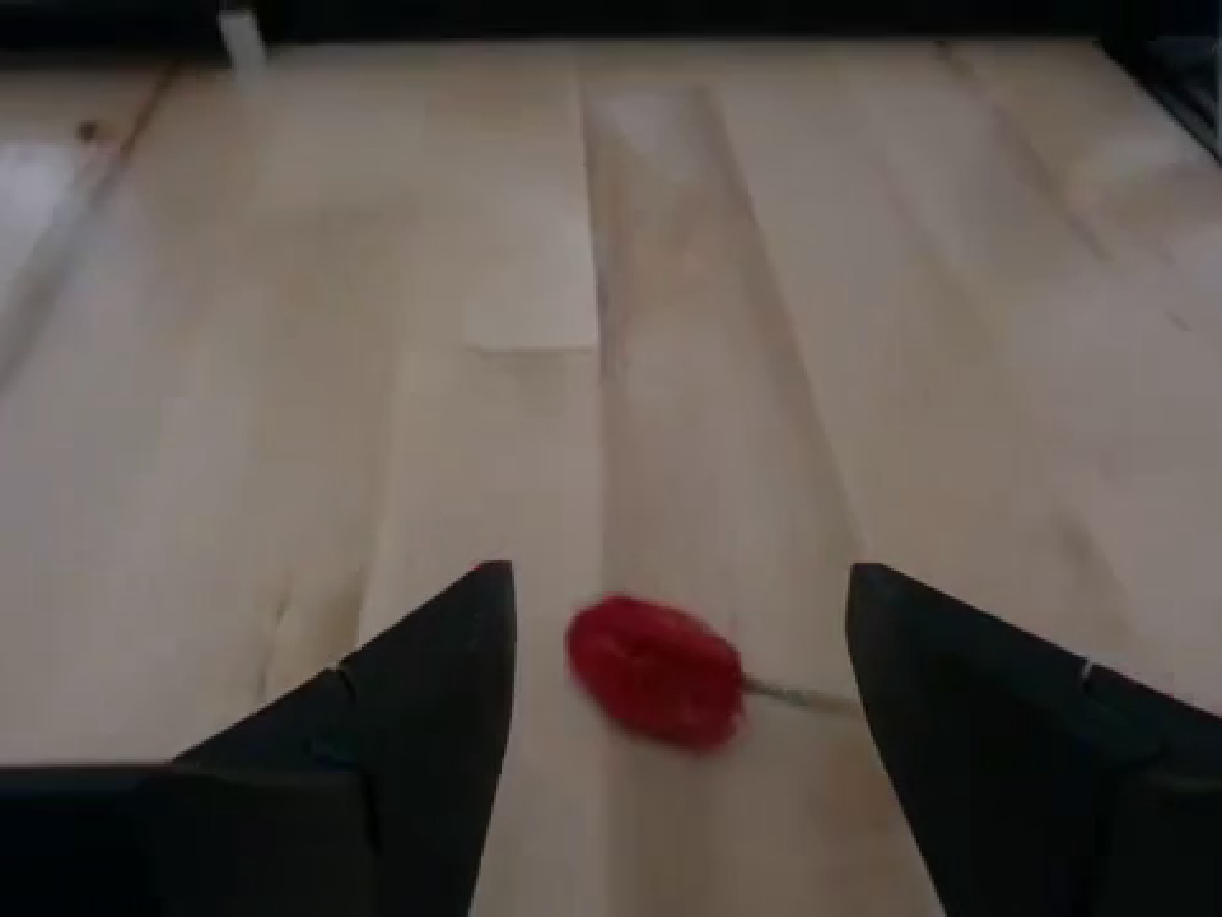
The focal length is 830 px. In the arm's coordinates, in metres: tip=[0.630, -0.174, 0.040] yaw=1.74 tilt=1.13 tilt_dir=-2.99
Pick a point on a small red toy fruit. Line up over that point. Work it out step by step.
Small red toy fruit: at (655, 673)
Spot straight below the gripper: (663, 729)
Error right in the picture: about -0.001 m
Error up in the picture: about 0.009 m
Picture right, in the arm's axes = (cos(yaw), sin(yaw)) = (cos(1.74), sin(1.74)) = (-0.168, 0.986)
Picture up, in the arm's axes = (-sin(yaw), cos(yaw)) = (-0.986, -0.168)
Move = error right * picture right + error up * picture up = -0.001 * (-0.168, 0.986) + 0.009 * (-0.986, -0.168) = (-0.009, -0.002) m
Goal = tip + move = (0.630, -0.174) + (-0.009, -0.002) = (0.621, -0.176) m
Length of the move = sqrt((-0.009)^2 + (-0.002)^2) = 0.009 m
Lined up before the move (within 0.02 m)? 0.009 < 0.02, so yes
